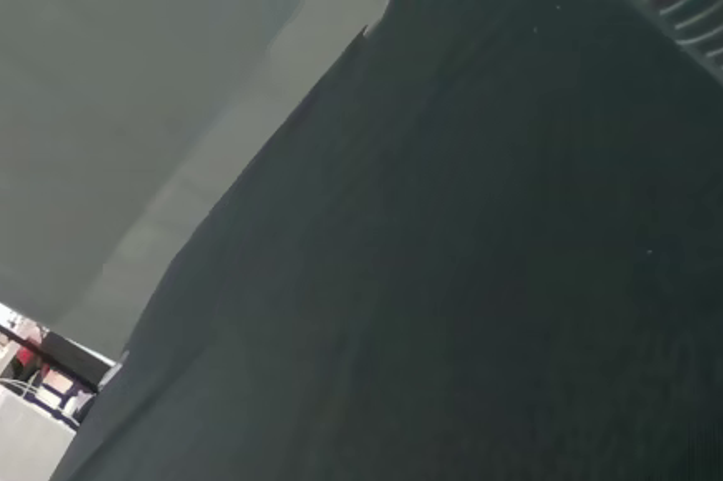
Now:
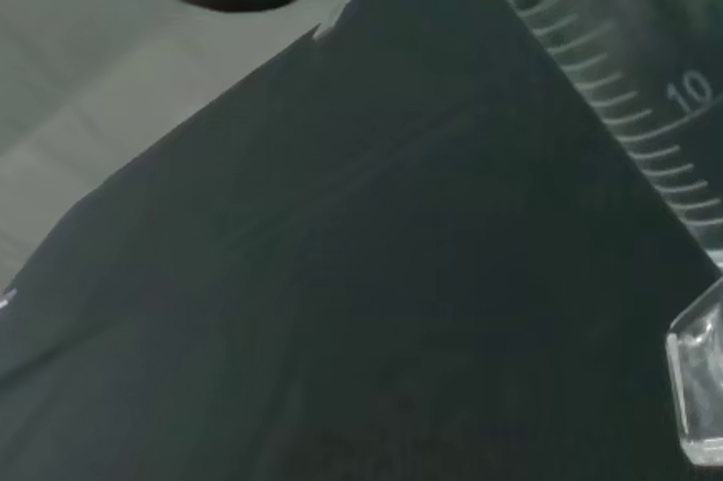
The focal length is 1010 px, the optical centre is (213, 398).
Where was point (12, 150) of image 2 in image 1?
[130, 230]
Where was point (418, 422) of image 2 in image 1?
[456, 361]
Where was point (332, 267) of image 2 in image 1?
[380, 239]
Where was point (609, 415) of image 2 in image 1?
[634, 297]
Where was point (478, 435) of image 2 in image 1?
[511, 357]
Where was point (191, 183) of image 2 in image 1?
[264, 205]
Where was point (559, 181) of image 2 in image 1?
[579, 83]
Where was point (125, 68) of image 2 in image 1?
[219, 128]
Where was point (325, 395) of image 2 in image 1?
[374, 362]
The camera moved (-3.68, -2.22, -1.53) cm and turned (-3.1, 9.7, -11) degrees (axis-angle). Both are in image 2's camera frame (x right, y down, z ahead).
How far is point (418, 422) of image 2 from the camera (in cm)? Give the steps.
In image 1: (456, 361)
Lens distortion: small
With the camera's turn undone = (456, 361) rotated by (3.1, -9.7, 11) degrees = (290, 338)
Disparity in x = 290 - 418 = -128 px
Pixels from centre = 290 - 213 = 77 px
Depth = (focal length * move right - pixels from centre * move ahead) / disparity = (1010 * (-3.68) - 77 * (-1.53)) / (-128) = (-3716.8 - (-117.81)) / (-128) = -3598.99 / (-128) = 28.1 cm
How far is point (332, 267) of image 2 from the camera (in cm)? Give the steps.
In image 1: (380, 239)
Lens distortion: small
With the camera's turn undone = (380, 239) rotated by (3.1, -9.7, 11) degrees = (241, 204)
Disparity in x = 241 - 332 = -91 px
Pixels from centre = 241 - 213 = 28 px
Depth = (focal length * move right - pixels from centre * move ahead) / disparity = (1010 * (-3.68) - 28 * (-1.53)) / (-91) = (-3716.8 - (-42.84)) / (-91) = -3673.96 / (-91) = 40.4 cm
